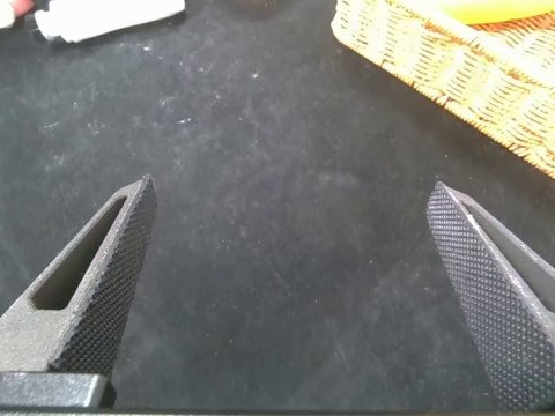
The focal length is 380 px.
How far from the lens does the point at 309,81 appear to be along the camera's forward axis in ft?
1.048

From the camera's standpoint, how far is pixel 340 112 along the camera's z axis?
30.4cm

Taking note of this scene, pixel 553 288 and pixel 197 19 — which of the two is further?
pixel 197 19

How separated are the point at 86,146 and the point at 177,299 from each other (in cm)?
16.2

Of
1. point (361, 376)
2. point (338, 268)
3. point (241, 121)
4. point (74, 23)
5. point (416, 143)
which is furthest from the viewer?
point (74, 23)

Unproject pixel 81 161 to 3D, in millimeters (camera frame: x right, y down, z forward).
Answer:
(-165, -39, 309)

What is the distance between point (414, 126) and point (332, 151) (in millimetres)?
66

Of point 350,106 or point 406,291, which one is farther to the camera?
point 350,106

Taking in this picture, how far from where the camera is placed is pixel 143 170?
0.981 ft

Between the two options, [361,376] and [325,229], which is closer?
[361,376]

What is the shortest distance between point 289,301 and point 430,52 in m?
0.203

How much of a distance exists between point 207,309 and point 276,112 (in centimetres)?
16.5

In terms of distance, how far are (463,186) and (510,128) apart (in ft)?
0.166

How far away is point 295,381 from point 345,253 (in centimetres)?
8.8

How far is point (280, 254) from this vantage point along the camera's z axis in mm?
261

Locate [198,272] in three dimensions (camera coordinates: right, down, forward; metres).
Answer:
(-0.055, 0.045, 0.260)

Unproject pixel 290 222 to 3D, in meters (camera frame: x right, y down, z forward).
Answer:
(0.009, 0.010, 0.271)

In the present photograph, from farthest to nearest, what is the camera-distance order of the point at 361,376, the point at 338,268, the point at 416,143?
the point at 416,143 > the point at 338,268 > the point at 361,376

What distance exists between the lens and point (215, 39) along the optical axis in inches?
13.88

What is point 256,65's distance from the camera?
333 millimetres

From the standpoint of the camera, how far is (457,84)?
276 millimetres

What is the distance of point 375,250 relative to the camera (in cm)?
25.7

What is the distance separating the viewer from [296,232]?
267 millimetres
